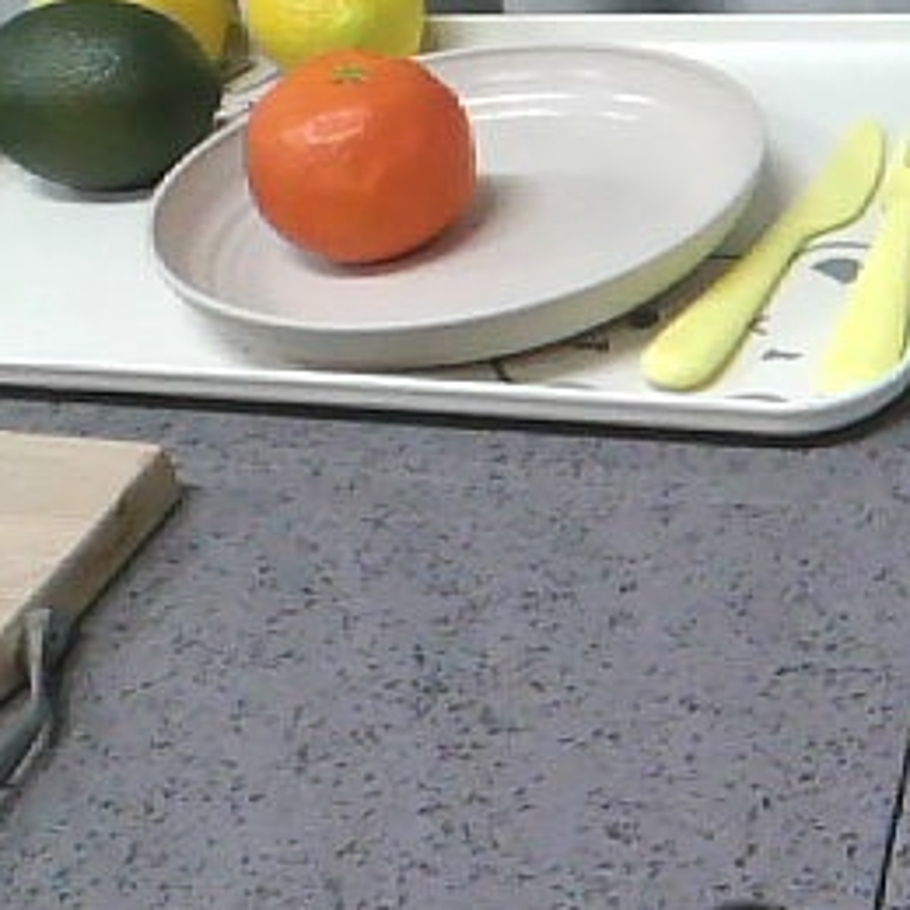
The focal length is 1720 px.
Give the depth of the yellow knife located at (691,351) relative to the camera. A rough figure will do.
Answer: 0.49 metres from the camera.
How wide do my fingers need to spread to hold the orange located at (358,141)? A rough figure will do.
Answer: Probably around 0.07 metres.
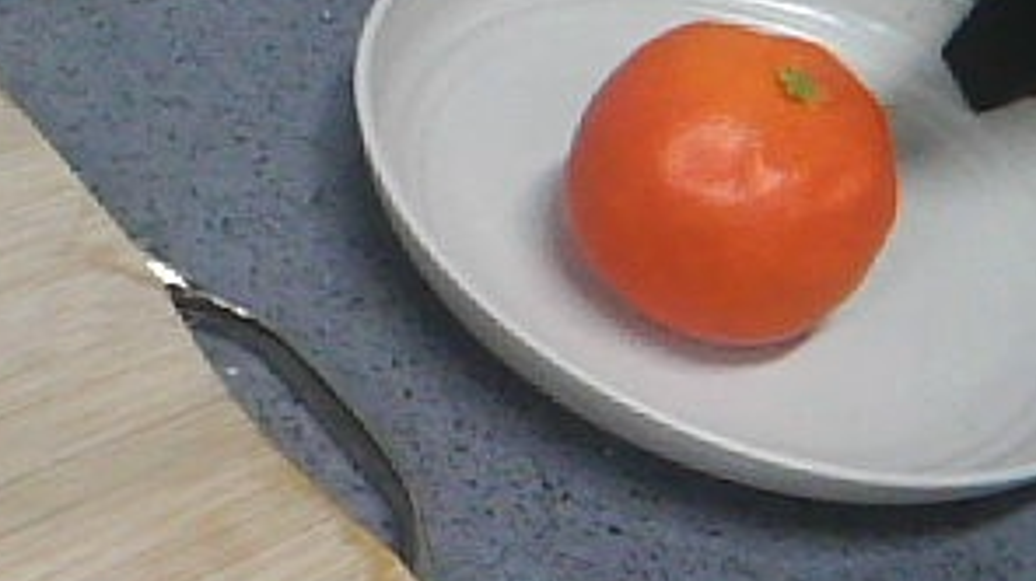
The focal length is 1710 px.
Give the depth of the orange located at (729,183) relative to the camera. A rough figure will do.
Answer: 0.35 metres from the camera.
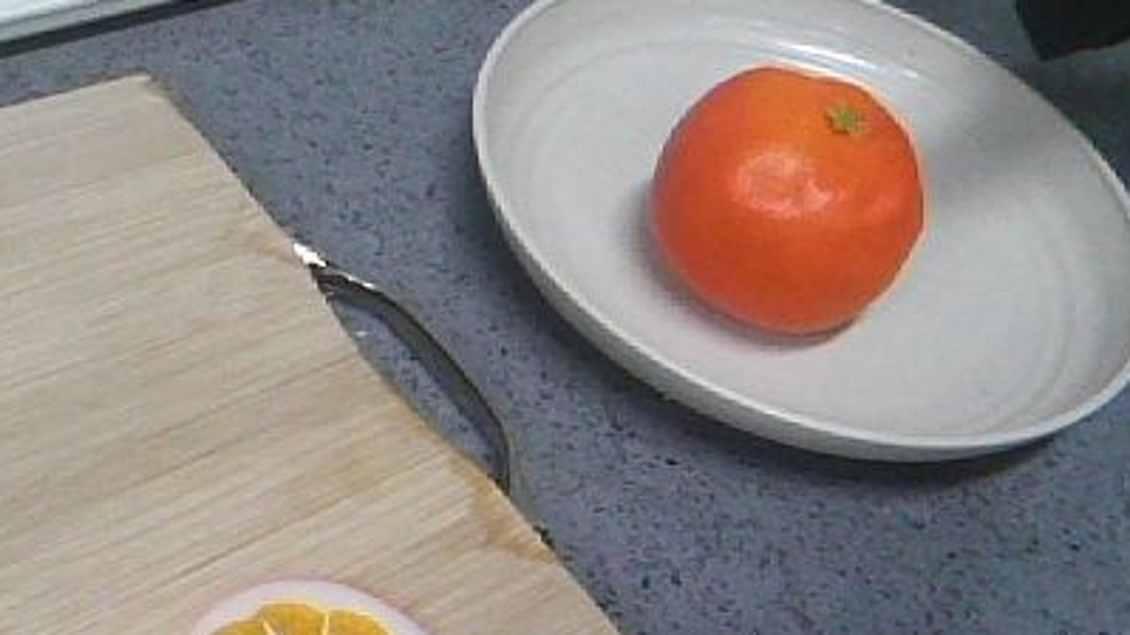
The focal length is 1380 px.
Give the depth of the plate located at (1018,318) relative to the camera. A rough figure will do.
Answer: 0.41 metres from the camera.
